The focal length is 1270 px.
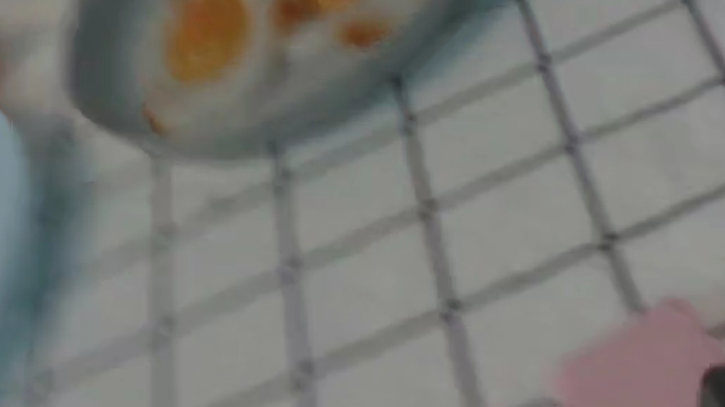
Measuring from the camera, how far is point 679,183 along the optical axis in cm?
34.1

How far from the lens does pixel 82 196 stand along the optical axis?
47.3cm

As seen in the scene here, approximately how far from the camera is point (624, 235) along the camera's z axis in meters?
0.339

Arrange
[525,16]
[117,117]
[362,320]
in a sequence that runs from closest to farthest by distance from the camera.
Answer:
[362,320] → [525,16] → [117,117]

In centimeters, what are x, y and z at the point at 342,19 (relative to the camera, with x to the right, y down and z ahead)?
(-0.7, -6.6, 45.5)

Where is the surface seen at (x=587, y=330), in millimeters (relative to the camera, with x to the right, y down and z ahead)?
(57, 32, 325)

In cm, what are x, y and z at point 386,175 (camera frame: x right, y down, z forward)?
(0.8, -0.9, 40.0)

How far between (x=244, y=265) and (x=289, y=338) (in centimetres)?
3.9

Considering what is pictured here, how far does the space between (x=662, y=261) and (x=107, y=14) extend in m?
0.285

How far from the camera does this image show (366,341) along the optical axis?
36.0cm

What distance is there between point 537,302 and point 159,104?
195 millimetres

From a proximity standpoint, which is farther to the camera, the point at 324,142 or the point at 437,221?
the point at 324,142

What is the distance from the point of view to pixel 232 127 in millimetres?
430

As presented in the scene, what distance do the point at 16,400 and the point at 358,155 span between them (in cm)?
13.7

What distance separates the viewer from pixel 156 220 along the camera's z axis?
0.442 meters

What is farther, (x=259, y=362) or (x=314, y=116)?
(x=314, y=116)

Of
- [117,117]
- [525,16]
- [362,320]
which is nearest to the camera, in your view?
[362,320]

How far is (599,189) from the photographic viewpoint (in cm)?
35.3

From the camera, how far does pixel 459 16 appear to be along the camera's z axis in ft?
1.427

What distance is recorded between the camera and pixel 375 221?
0.389m

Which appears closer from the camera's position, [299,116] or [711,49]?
[711,49]

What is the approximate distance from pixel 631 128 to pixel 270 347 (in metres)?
0.122

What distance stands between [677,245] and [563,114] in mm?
68
